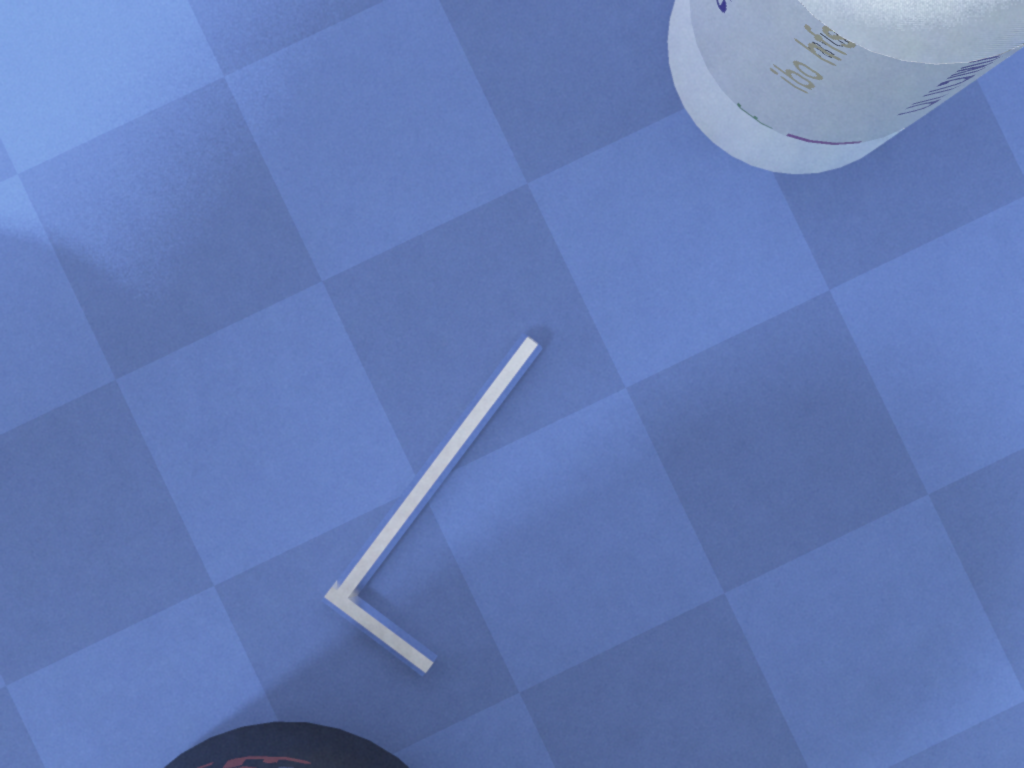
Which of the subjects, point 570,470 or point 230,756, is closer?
point 230,756

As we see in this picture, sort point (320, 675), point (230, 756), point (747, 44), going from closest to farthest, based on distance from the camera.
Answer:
point (747, 44)
point (230, 756)
point (320, 675)

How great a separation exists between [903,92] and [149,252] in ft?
0.578

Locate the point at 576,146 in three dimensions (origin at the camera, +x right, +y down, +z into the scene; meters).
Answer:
(0.015, -0.054, 0.368)

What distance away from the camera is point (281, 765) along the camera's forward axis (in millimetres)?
314

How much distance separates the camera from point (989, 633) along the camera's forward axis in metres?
0.367

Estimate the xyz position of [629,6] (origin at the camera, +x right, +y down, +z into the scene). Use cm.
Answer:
(2.7, -8.7, 36.9)

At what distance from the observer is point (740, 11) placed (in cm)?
28.4

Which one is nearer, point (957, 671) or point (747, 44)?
point (747, 44)

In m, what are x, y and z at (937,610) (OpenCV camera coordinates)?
(0.097, 0.052, 0.367)

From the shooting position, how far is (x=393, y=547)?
363 mm

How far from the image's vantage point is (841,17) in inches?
9.70

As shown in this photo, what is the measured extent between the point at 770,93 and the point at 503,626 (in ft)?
0.445

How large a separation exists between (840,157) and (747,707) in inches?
4.94

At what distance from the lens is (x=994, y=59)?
258 millimetres

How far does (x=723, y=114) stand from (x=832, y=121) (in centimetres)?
4.1

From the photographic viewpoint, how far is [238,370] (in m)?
0.366

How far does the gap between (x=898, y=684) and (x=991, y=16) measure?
0.185 meters

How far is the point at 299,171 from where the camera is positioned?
0.367 m

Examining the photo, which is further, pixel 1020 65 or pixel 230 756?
pixel 1020 65

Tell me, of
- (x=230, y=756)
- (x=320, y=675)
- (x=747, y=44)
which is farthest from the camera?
(x=320, y=675)

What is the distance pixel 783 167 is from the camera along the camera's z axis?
0.362 meters
